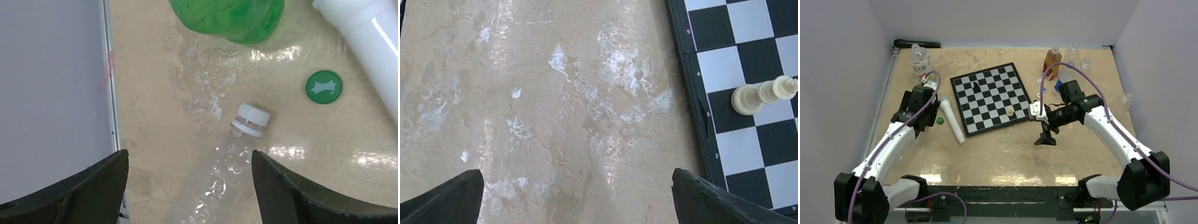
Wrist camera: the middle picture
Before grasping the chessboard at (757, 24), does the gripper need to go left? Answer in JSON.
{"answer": false}

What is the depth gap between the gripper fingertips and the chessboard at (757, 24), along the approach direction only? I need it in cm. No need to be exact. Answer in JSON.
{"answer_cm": 17}

